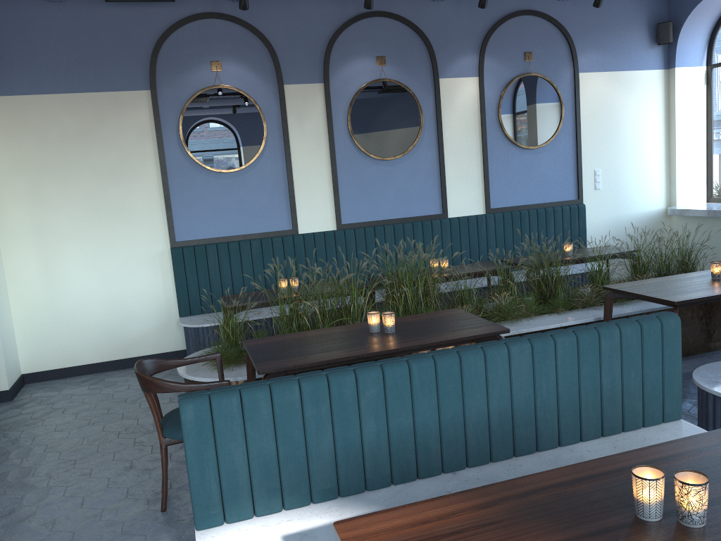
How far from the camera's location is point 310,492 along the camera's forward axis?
94.6 inches

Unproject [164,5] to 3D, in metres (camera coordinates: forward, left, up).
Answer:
(5.96, 1.87, 2.52)

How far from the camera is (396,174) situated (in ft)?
22.4

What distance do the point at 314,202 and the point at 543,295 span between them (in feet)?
8.52

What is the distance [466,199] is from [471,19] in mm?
1971

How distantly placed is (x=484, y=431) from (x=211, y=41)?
4981 millimetres

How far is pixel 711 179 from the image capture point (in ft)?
25.8

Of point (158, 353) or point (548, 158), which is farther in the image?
point (548, 158)

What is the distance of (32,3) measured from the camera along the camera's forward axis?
5.64 m

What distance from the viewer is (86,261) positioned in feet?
19.8

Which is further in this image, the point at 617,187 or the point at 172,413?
the point at 617,187

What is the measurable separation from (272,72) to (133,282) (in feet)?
8.27

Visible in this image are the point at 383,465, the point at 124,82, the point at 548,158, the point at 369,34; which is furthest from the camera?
the point at 548,158

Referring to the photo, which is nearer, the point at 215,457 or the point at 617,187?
the point at 215,457

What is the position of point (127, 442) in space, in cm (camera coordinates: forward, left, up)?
(434, 162, -120)

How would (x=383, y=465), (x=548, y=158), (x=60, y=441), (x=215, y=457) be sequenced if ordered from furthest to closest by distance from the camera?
(x=548, y=158) > (x=60, y=441) > (x=383, y=465) > (x=215, y=457)

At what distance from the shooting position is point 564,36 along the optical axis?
7.22 meters

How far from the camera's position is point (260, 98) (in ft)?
20.7

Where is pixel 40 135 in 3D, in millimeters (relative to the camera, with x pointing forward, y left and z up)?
(5779, 2962, 1248)

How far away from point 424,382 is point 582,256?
4.02 metres

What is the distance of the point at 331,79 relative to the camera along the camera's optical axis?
6499 millimetres

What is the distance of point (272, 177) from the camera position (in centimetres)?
644

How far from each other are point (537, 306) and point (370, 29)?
3.39 meters
